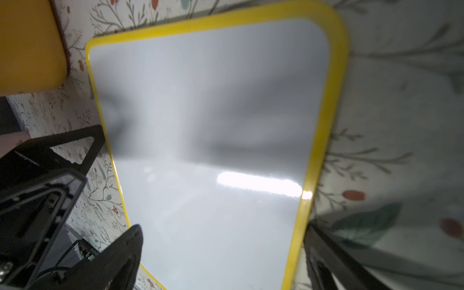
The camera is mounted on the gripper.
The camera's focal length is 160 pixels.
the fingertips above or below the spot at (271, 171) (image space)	below
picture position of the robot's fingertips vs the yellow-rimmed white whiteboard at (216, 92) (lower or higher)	lower
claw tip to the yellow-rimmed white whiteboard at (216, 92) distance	3.1 inches
